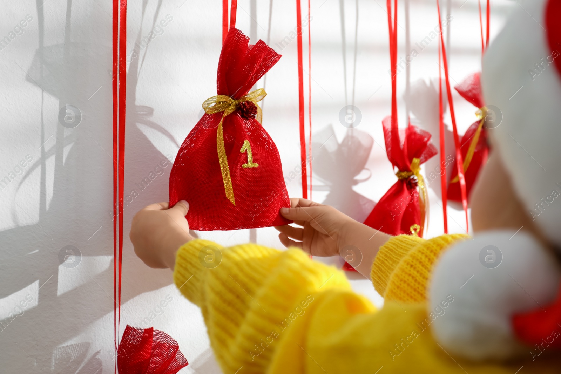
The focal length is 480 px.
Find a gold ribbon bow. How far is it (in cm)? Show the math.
Pixel: (229, 109)
Edge pixels: (226, 197), (232, 99)
Span in the image = sqrt((232 - 226)^2 + (197 - 99)^2) = 98 px
Physical span ≈ 10.1 cm
Distance from the camera = focal length * physical span / span in the image = 480 * 10.1 / 98 = 49.5 cm
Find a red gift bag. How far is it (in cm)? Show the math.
Pixel: (231, 149)
Edge pixels: (225, 228), (242, 33)
Span in the image = sqrt((242 - 225)^2 + (228 - 33)^2) = 196 px
Physical span ≈ 20.2 cm
Distance from the camera = focal length * physical span / span in the image = 480 * 20.2 / 196 = 49.5 cm
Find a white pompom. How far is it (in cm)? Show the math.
Pixel: (490, 291)
Edge pixels: (445, 350), (533, 238)
Span in the image = sqrt((533 - 445)^2 + (350 - 238)^2) = 142 px
Physical span ≈ 7.3 cm
Distance from the camera = focal length * physical span / span in the image = 480 * 7.3 / 142 = 24.7 cm
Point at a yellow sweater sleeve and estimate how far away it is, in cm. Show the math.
Pixel: (408, 266)
Edge pixels: (377, 291), (463, 233)
Span in the image = sqrt((463 - 377)^2 + (291 - 233)^2) = 104 px
Physical span ≈ 8.2 cm
Distance from the camera = focal length * physical span / span in the image = 480 * 8.2 / 104 = 37.8 cm
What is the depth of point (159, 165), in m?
0.542
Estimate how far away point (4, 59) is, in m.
0.468
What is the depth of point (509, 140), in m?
0.247
